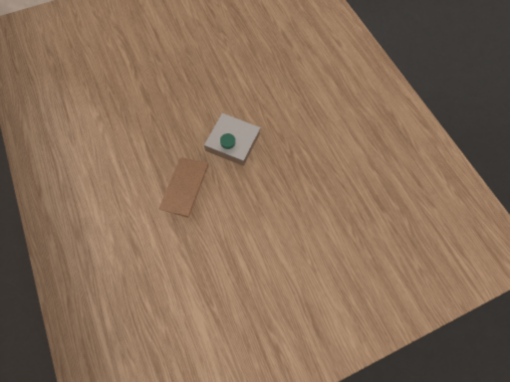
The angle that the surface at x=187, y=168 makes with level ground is 10 degrees.
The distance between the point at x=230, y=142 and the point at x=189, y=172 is 5 inches.
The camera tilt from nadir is 23 degrees.
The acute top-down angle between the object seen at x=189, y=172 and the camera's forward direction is 14 degrees.
